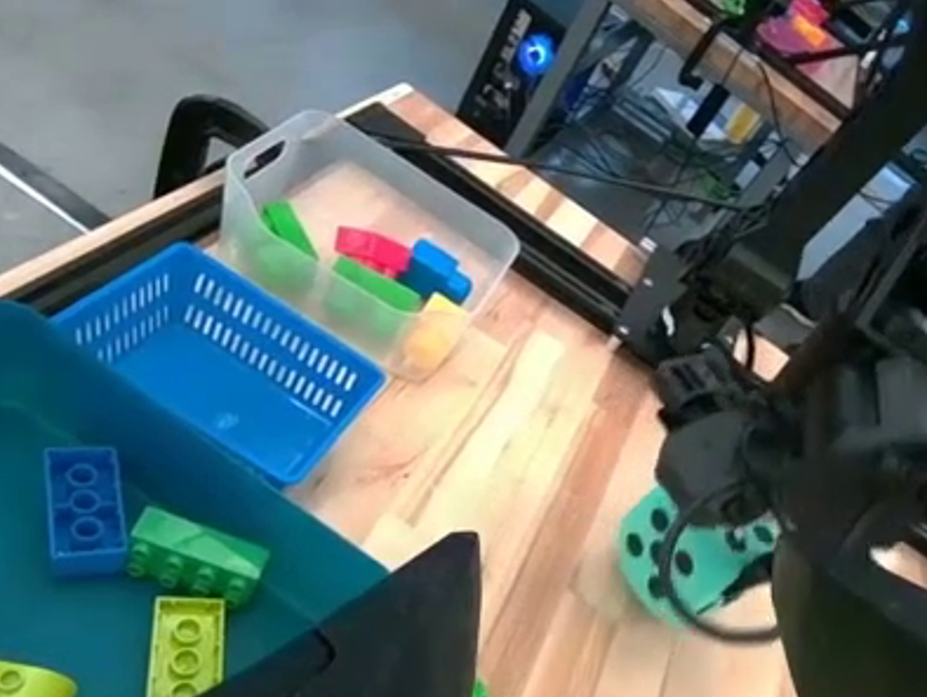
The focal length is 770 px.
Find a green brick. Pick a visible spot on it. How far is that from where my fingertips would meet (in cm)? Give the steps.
Where the fingertips would meet: at (640, 559), depth ≈ 11.0 cm
Green brick: at (201, 561), depth ≈ 37.6 cm
Forward = object depth − fingertip depth = 37.6 − 11.0 = 26.6 cm
Right of the fingertips ≈ -19.3 cm
Down from the fingertips ≈ 4.8 cm
Straight-line distance = √(forward² + right² + down²) = √(26.6² + (-19.3)² + 4.8²) = 33.2 cm
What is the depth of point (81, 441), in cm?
40.8
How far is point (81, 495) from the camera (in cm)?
37.5
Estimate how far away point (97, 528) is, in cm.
37.0
